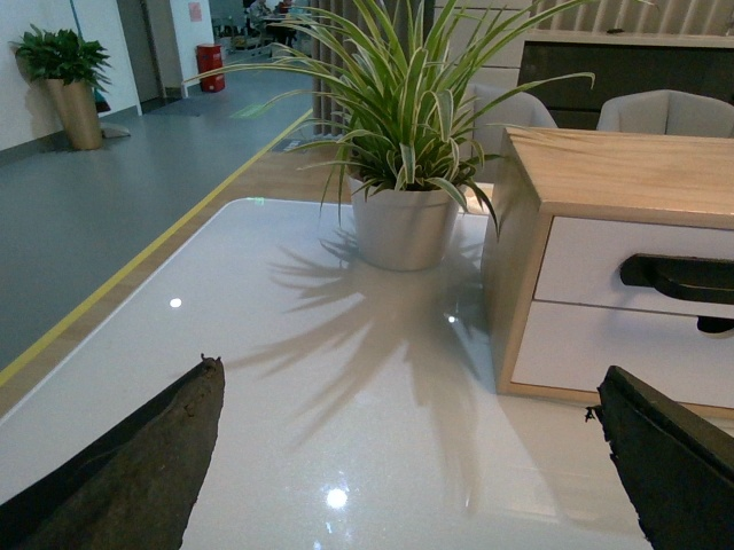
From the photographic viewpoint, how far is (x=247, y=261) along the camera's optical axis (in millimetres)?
693

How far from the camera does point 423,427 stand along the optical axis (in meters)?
0.433

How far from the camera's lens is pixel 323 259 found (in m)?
0.705

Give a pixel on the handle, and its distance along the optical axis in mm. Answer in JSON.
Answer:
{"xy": [682, 275], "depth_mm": 346}

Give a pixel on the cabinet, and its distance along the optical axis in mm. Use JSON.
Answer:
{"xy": [595, 173], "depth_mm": 419}

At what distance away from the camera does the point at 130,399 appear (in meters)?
0.458

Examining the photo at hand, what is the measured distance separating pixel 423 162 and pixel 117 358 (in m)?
0.432

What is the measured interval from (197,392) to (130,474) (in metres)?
0.021

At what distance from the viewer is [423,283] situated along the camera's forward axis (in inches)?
25.75

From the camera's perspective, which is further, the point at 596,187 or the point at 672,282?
the point at 596,187

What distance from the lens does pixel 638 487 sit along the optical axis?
0.087 meters

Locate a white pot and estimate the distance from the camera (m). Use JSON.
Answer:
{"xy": [404, 227], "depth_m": 0.626}

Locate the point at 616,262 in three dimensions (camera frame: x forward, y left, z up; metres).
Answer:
(0.368, -0.202, 0.015)

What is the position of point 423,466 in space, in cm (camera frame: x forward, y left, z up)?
(39.7, -5.0, -16.1)

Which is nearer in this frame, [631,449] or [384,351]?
[631,449]

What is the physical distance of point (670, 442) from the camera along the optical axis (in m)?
0.078

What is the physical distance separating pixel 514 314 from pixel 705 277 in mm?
146

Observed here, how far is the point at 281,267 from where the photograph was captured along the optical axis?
683 mm

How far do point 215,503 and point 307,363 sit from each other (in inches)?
6.96
